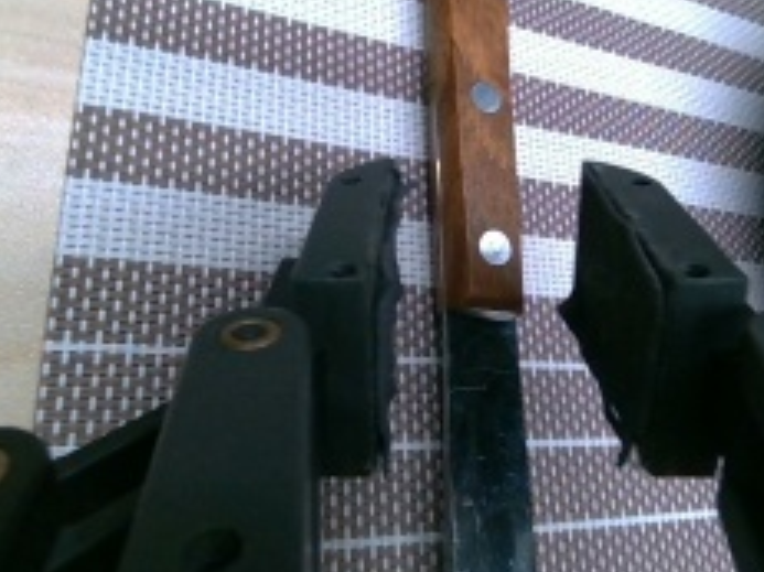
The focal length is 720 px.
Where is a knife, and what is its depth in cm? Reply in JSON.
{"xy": [481, 266], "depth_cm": 10.7}
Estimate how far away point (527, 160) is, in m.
0.136
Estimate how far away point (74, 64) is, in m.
0.105
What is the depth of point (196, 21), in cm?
11.5
